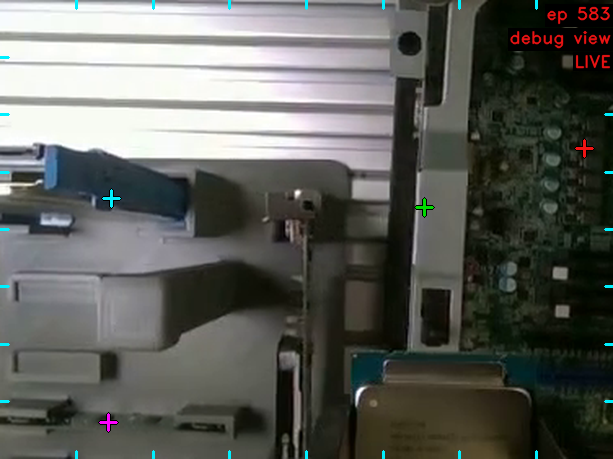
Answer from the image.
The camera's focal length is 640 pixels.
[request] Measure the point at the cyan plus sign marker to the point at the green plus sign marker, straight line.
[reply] 13.7 centimetres
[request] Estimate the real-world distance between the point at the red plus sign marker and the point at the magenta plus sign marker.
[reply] 32.1 centimetres
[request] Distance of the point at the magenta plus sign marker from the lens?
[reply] 39.7 centimetres
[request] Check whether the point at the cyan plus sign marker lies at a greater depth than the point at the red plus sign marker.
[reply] No
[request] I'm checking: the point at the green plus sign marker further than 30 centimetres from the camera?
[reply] No
